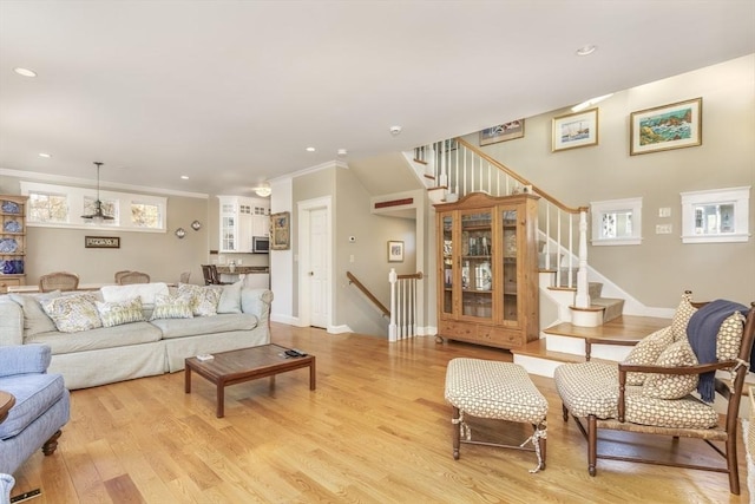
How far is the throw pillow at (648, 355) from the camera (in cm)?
220.7
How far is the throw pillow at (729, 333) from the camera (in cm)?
180.4
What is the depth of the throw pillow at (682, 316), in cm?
221.7
